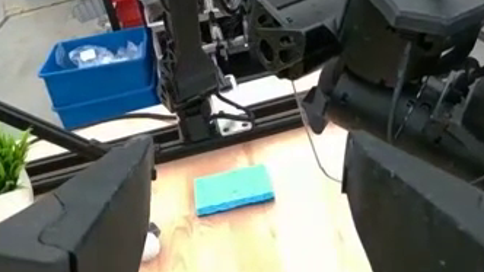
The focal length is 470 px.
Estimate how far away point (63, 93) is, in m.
2.394
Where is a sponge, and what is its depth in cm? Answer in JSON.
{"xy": [233, 189], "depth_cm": 63.1}
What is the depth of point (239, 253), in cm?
55.2
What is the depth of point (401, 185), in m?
0.079
